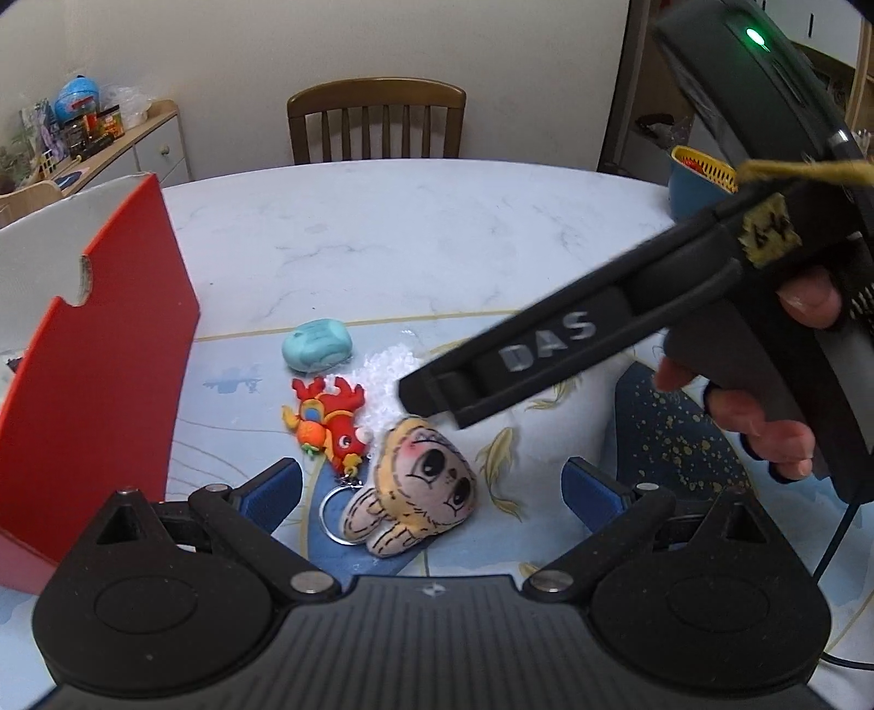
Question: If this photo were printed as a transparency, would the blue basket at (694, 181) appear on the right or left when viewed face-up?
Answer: right

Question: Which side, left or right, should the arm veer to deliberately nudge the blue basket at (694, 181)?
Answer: right

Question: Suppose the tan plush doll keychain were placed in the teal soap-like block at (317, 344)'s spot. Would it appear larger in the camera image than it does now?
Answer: no

